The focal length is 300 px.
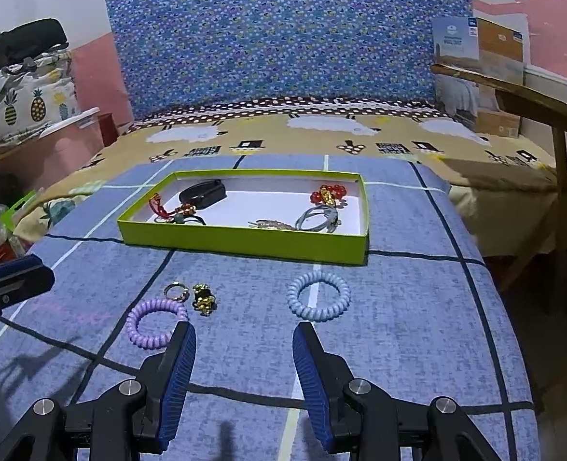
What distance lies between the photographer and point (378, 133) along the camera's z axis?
3.081ft

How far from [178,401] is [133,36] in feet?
5.84

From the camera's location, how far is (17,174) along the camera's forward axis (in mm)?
886

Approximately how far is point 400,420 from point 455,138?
113.4cm

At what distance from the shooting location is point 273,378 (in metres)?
0.18

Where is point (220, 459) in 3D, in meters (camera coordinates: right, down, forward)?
(-0.032, 0.131, 0.131)

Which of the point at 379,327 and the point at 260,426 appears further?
the point at 379,327

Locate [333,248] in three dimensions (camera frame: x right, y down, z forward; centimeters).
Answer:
(4.7, 1.7, 27.4)

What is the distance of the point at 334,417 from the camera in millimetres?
66

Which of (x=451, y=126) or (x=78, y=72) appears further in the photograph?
(x=78, y=72)

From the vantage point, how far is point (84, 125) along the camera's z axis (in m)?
1.02

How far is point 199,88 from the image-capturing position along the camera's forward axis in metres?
1.41

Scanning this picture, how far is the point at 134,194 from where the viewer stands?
45.8cm

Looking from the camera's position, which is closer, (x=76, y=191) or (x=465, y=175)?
(x=465, y=175)

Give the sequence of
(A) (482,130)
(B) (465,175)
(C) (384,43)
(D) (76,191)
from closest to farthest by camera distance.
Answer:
(B) (465,175)
(D) (76,191)
(A) (482,130)
(C) (384,43)

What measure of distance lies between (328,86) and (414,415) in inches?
61.14

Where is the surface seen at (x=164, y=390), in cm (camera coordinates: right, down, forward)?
(-3.2, 4.5, 6.9)

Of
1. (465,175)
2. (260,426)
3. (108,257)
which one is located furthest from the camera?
(465,175)

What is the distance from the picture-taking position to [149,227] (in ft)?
1.00

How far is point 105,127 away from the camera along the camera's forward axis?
1.27 metres

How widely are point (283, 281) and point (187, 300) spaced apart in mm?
88

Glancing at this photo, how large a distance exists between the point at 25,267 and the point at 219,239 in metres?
0.19

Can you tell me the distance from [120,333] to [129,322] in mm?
13
